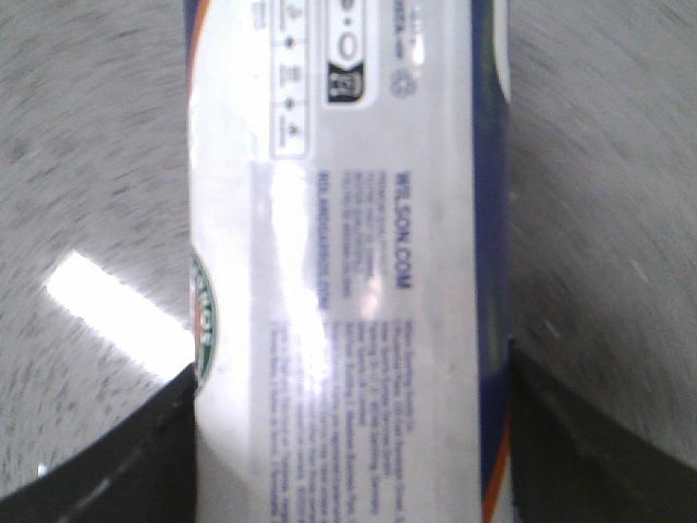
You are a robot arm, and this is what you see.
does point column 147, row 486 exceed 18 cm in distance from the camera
no
